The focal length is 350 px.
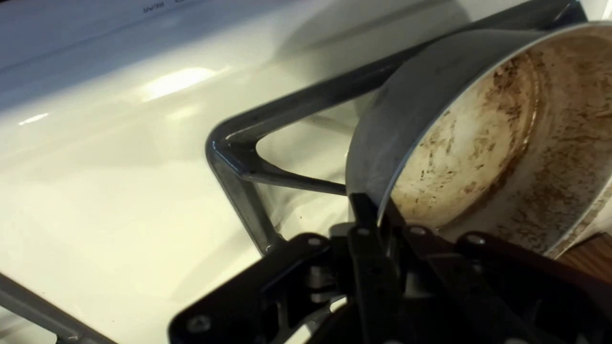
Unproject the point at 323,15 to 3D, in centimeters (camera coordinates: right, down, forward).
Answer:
(0.8, -8.0, 17.5)

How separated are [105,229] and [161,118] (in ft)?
0.278

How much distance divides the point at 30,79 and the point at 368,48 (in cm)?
17.0

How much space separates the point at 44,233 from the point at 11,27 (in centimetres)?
11.7

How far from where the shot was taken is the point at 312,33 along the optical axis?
0.587 feet

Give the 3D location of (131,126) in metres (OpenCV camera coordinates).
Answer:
(-0.090, -0.025, 0.178)

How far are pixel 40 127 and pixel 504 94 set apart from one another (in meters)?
0.243

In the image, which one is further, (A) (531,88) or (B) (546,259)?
(A) (531,88)

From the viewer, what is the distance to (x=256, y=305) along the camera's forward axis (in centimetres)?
9.2

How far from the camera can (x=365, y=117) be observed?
17.4cm

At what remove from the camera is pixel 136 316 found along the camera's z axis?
0.903 ft

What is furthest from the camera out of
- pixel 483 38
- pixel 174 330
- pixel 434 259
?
pixel 483 38

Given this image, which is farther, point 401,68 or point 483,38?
point 401,68

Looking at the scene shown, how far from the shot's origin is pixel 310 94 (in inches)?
7.90

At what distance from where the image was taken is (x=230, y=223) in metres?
0.247

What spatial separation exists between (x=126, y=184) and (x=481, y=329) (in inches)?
7.43

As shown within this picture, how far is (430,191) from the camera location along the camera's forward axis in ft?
0.747

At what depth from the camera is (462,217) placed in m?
0.245

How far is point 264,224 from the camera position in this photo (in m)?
0.252

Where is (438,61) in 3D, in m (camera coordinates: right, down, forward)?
(0.055, -0.048, 0.149)

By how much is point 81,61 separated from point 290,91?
104 mm

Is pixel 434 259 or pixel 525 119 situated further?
pixel 525 119

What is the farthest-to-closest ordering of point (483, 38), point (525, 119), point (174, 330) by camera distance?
point (525, 119), point (483, 38), point (174, 330)
